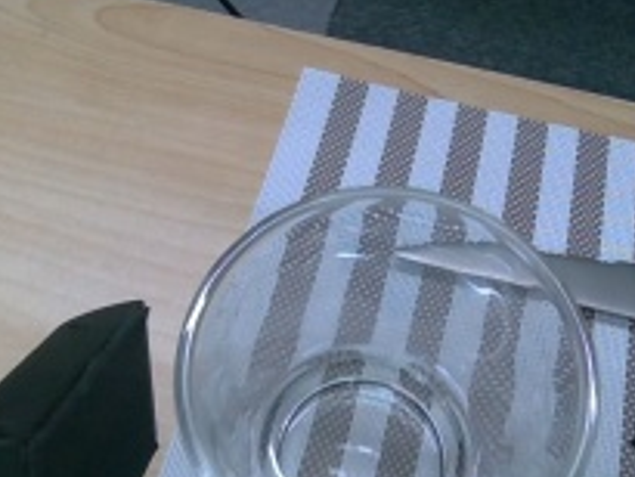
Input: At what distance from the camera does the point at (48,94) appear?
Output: 10.1 in
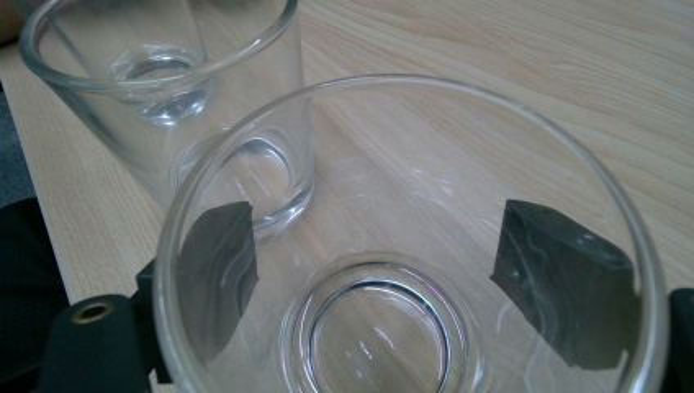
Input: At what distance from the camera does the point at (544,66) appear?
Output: 8.6 in
